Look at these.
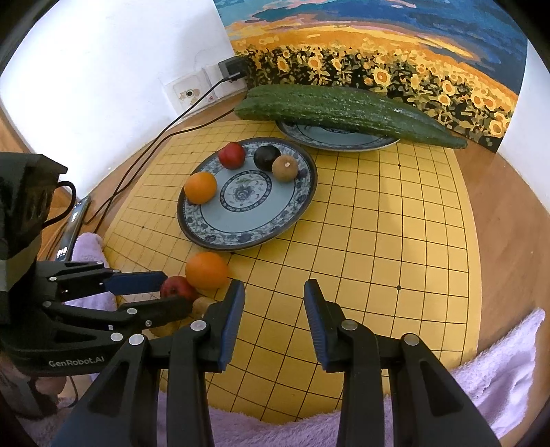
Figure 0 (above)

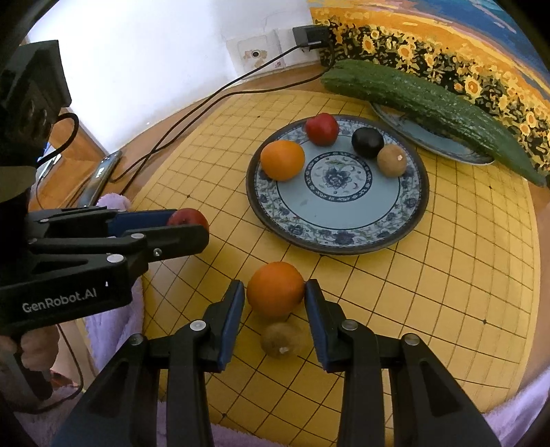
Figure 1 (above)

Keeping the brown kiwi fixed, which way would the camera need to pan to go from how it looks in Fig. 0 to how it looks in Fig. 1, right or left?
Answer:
left
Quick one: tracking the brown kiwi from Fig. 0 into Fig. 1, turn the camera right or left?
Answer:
right
